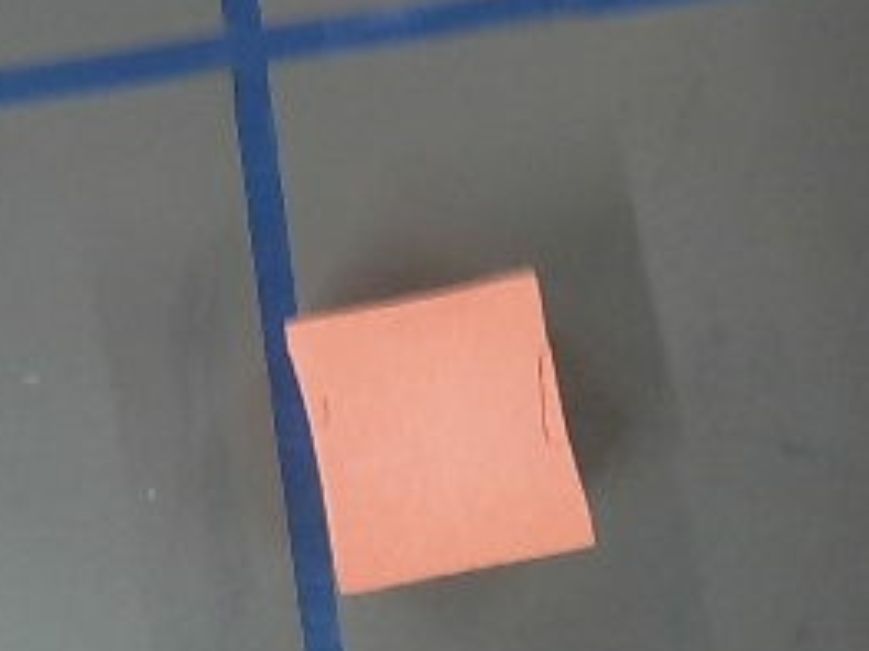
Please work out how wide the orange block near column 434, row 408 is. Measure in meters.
0.056 metres.

